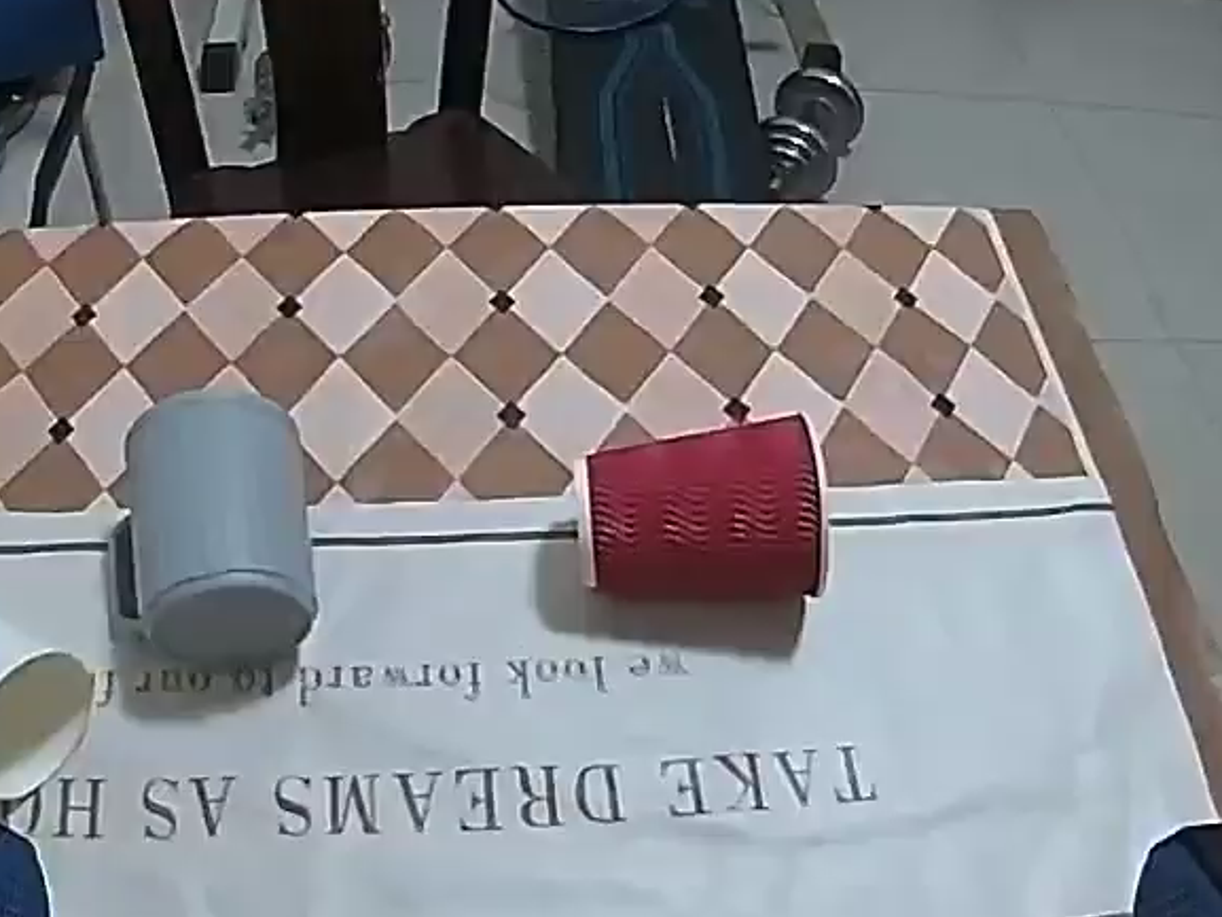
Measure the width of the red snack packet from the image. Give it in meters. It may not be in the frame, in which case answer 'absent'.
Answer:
absent
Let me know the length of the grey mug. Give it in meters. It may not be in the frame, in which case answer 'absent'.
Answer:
0.122
